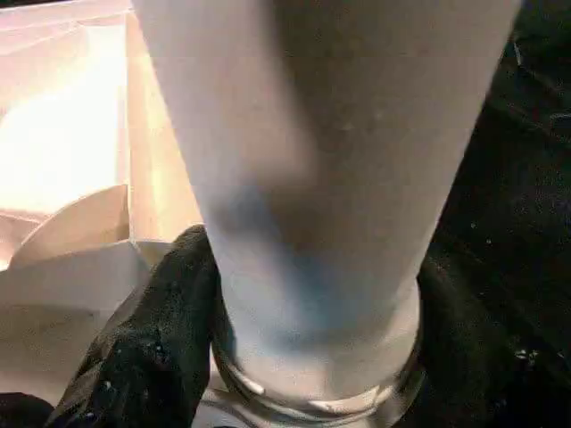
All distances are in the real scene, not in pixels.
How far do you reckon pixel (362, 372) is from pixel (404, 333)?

roughly 0.013 m

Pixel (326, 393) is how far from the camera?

roughly 0.081 m

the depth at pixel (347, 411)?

roughly 0.081 m

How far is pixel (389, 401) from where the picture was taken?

roughly 0.081 m

